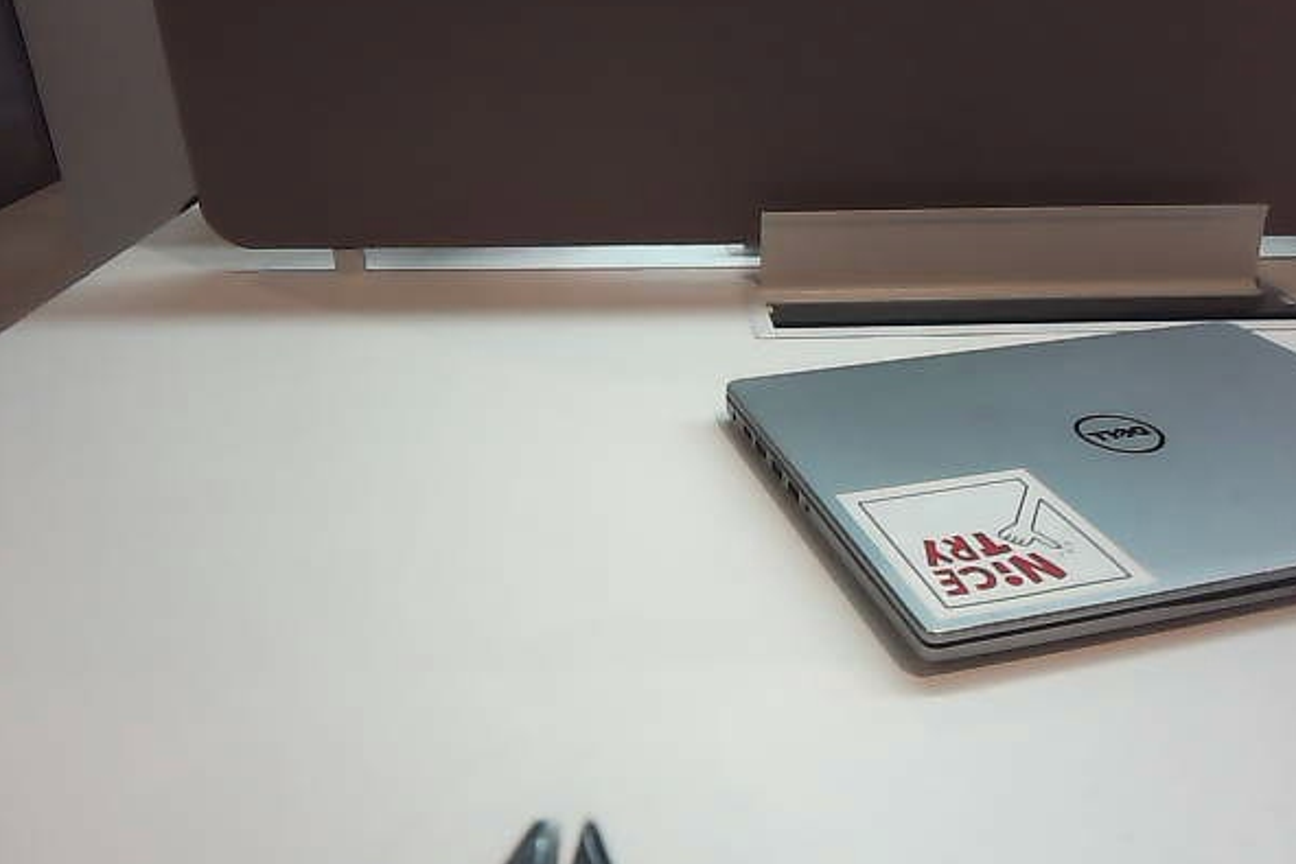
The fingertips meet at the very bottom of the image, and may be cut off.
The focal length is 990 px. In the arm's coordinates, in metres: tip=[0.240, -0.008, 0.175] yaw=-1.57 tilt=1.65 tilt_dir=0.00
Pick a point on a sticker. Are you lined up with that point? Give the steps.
Sticker: pixel (992, 545)
Spot straight below the gripper: below the picture
Gap right in the picture ≈ 0.138 m
Gap up in the picture ≈ 0.284 m
Picture right, in the arm's axes = (cos(yaw), sin(yaw)) = (cos(-1.57), sin(-1.57)) = (0.001, -1.000)
Picture up, in the arm's axes = (-sin(yaw), cos(yaw)) = (1.000, 0.001)
Move = gap right × picture right + gap up × picture up = 0.138 × (0.001, -1.000) + 0.284 × (1.000, 0.001) = (0.284, -0.138) m
Target = tip + move = (0.240, -0.008) + (0.284, -0.138) = (0.524, -0.146) m
Distance to move = √(0.284² + (-0.138)²) = 0.316 m
Lined up (within 0.02 m)? 0.316 ≥ 0.02, so no
